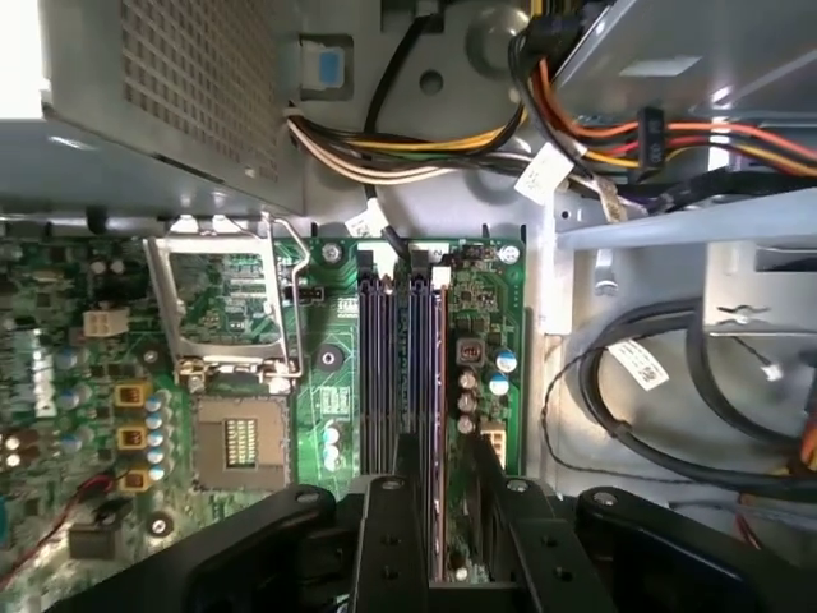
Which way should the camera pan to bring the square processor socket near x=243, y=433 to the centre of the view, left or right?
Left
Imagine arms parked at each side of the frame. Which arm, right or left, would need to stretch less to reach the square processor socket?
Left
